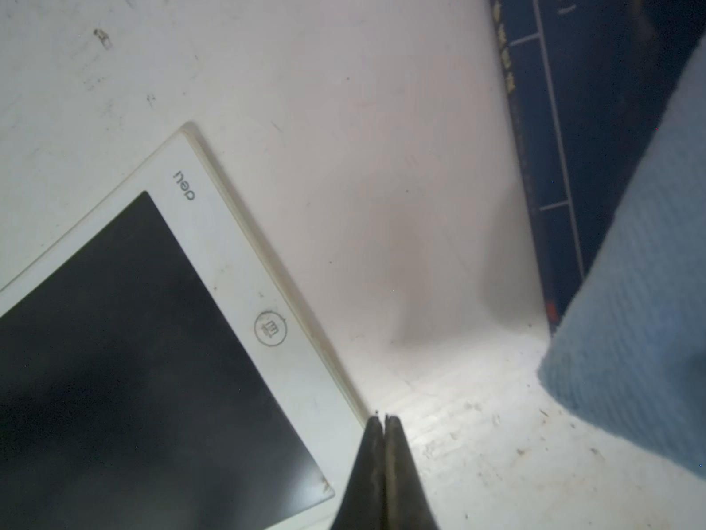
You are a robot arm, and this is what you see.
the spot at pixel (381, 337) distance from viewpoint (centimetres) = 11.9
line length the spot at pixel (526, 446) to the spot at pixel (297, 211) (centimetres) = 12.5
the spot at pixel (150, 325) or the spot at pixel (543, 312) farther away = spot at pixel (150, 325)
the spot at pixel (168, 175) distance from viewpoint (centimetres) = 12.7
